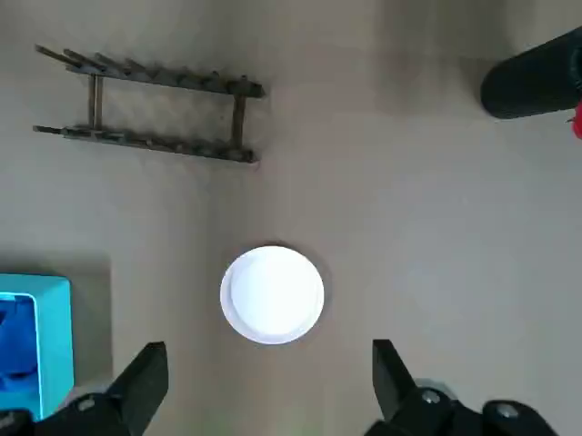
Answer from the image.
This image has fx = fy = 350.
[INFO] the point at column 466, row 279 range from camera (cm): 64.4
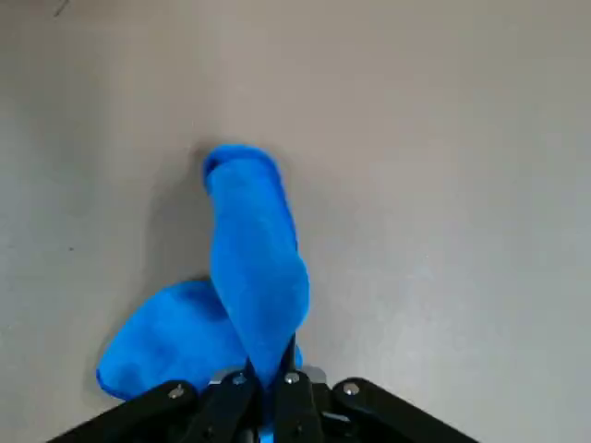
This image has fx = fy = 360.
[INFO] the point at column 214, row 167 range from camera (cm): 22.2
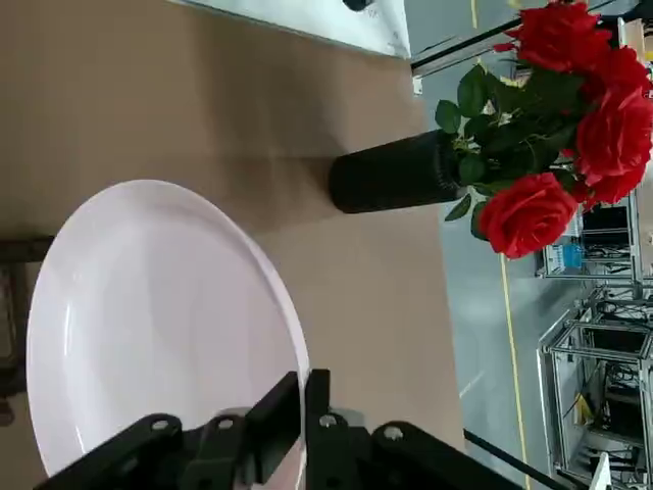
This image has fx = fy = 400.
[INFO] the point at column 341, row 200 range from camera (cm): 60.7
